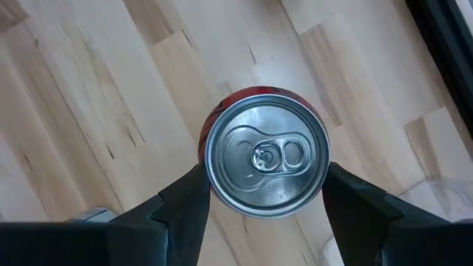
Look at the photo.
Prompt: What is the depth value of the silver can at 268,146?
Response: about 3.9 in

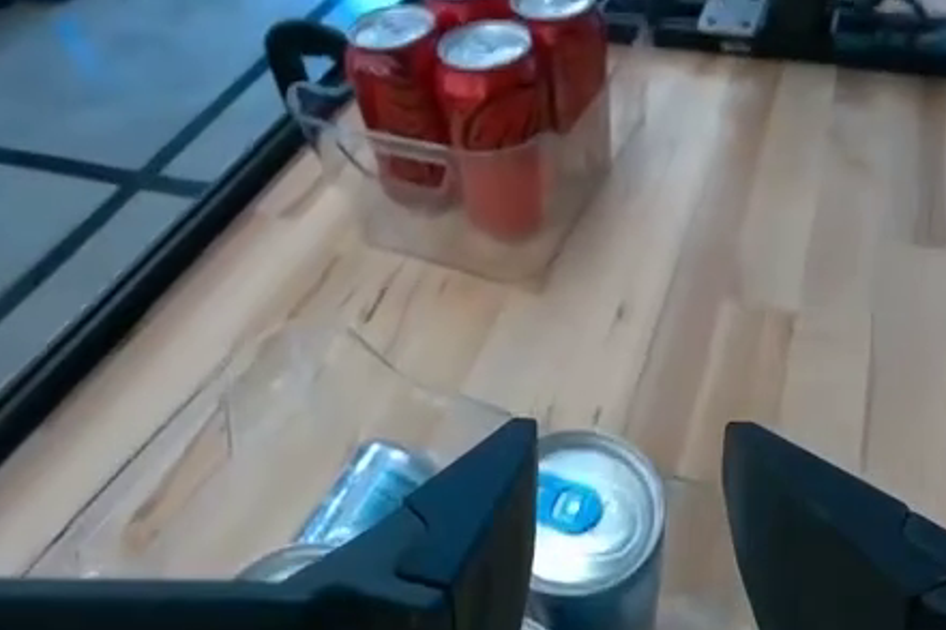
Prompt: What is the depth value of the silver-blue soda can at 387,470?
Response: about 12.0 in

